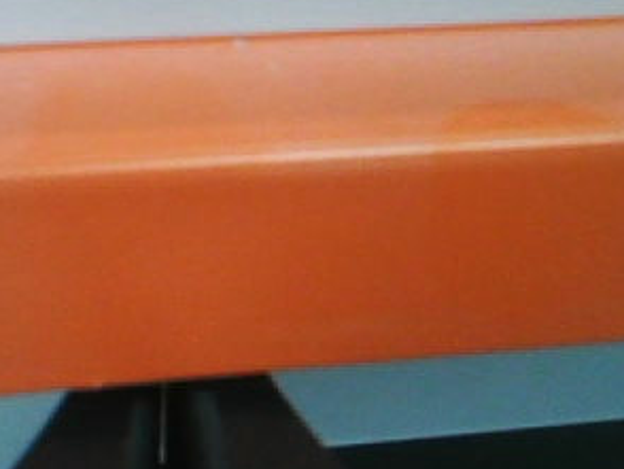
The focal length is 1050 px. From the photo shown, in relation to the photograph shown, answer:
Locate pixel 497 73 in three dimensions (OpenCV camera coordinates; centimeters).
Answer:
(1.8, -1.6, 10.4)

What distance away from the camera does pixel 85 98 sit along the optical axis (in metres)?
0.09

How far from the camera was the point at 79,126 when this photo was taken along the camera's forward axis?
8.9cm

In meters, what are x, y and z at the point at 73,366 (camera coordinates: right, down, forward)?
(-0.021, 0.012, 0.092)

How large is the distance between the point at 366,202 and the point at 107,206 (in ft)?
0.07

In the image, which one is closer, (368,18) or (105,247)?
(105,247)

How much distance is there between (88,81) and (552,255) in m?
0.05

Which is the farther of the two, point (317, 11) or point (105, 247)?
point (317, 11)

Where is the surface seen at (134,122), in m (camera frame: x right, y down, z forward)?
(-0.015, -0.010, 0.090)

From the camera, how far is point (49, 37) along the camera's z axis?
0.336 ft

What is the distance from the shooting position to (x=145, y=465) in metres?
0.09

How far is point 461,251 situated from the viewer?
9.8 centimetres

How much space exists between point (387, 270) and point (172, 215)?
0.067 ft

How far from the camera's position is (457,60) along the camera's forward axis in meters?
0.11

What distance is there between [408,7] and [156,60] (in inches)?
1.09

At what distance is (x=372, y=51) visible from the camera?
10.7 cm

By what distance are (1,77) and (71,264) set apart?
0.02 metres

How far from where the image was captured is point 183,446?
0.315 feet

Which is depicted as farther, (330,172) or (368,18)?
(368,18)

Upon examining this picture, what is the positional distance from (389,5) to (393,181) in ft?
0.09

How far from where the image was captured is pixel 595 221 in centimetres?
10.0
